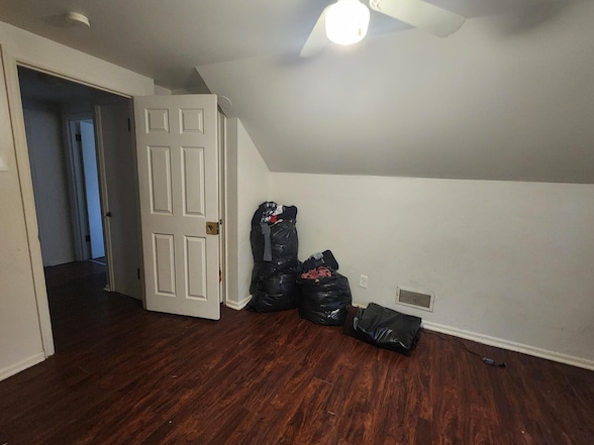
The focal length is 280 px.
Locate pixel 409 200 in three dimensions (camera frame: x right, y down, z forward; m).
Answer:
(1.01, -0.20, 2.50)

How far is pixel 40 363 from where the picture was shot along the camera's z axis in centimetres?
202

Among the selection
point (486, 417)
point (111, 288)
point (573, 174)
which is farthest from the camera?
point (111, 288)

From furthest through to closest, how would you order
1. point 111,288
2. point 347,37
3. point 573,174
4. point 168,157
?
point 111,288 > point 168,157 > point 573,174 > point 347,37

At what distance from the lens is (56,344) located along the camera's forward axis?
222 centimetres

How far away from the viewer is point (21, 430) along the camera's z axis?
152 centimetres

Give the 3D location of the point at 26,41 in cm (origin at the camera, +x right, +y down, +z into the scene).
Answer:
(-170, -114, 184)

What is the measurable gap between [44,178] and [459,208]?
5073 mm

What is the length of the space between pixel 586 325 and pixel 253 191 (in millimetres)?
2926

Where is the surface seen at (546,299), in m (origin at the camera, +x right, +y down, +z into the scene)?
(1.92, 0.59, 2.11)

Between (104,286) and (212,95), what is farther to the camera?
(104,286)

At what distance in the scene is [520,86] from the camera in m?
1.59

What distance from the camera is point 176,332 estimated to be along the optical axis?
2422mm

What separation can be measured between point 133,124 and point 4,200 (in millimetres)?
1075

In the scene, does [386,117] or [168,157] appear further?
[168,157]

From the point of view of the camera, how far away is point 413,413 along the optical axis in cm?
164

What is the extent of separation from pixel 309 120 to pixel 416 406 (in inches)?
84.6

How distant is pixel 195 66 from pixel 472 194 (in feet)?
8.03

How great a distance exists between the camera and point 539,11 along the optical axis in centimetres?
132

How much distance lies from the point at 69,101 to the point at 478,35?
4628 mm

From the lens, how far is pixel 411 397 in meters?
1.76

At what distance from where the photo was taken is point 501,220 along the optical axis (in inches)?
86.3

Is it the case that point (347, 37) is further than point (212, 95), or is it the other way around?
point (212, 95)
